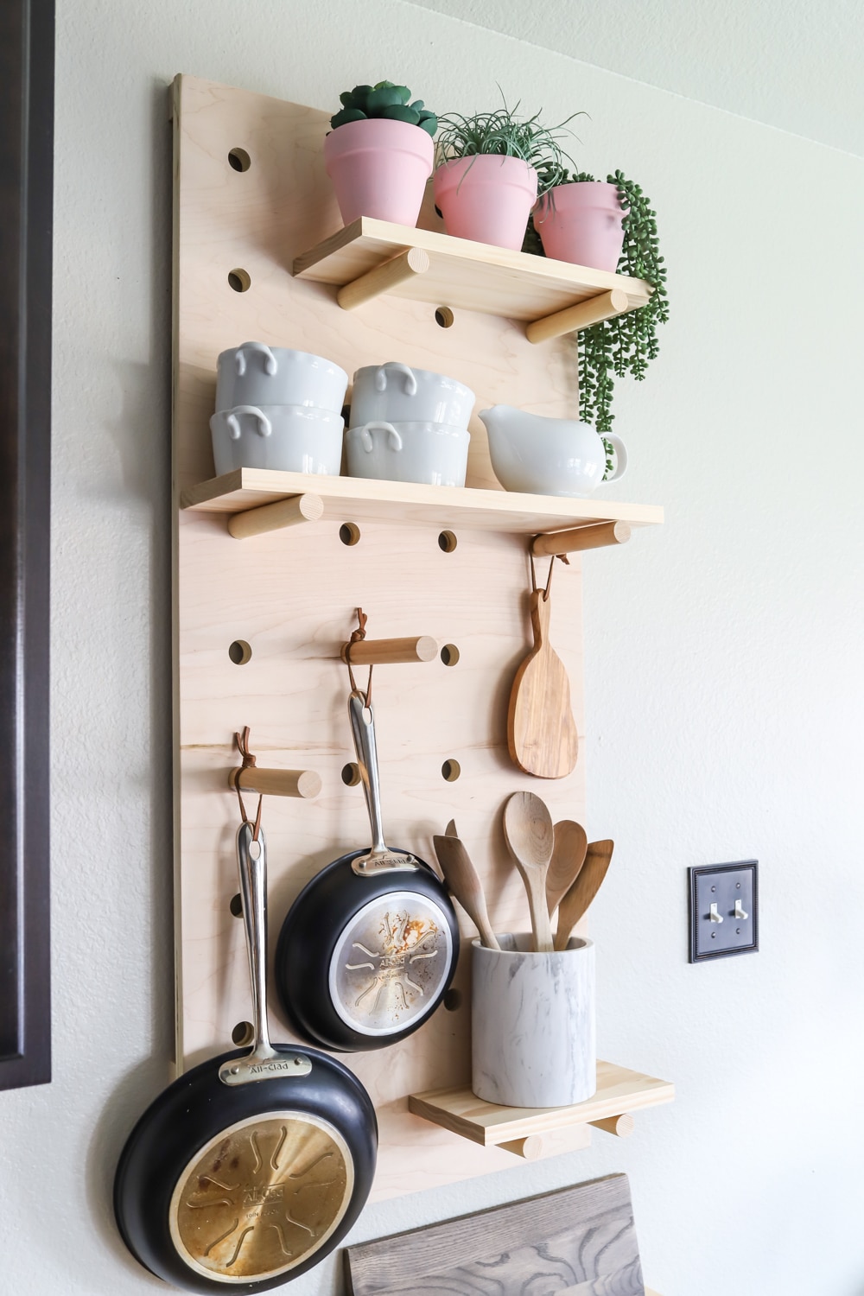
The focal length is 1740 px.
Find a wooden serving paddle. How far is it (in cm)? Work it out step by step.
Pixel: (540, 704)
Edges: (543, 777), (553, 559)
Size in pixels = √((553 − 543)² + (777 − 559)²) = 218 px
Physical size ≈ 25.1 cm
Depth = focal length × physical size ÷ size in pixels = 1740 × 25.1 ÷ 218 = 200.3 cm
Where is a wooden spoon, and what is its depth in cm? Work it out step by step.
Pixel: (531, 857)
Edges: (524, 792), (544, 953)
Size in pixels = √((544 − 524)² + (953 − 792)²) = 162 px
Physical size ≈ 18.3 cm
Depth = focal length × physical size ÷ size in pixels = 1740 × 18.3 ÷ 162 = 196.6 cm
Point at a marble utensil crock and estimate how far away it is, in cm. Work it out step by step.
Pixel: (532, 1023)
Edges: (529, 933), (536, 1106)
Size in pixels = √((536 − 529)² + (1106 − 933)²) = 173 px
Physical size ≈ 18.5 cm
Depth = focal length × physical size ÷ size in pixels = 1740 × 18.5 ÷ 173 = 186.1 cm
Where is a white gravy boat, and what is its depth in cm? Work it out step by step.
Pixel: (548, 453)
Edges: (488, 438), (625, 472)
Size in pixels = √((625 − 488)² + (472 − 438)²) = 141 px
Physical size ≈ 14.9 cm
Depth = focal length × physical size ÷ size in pixels = 1740 × 14.9 ÷ 141 = 183.9 cm
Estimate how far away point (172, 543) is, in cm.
181.8
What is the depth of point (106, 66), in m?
1.818
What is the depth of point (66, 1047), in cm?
175.7
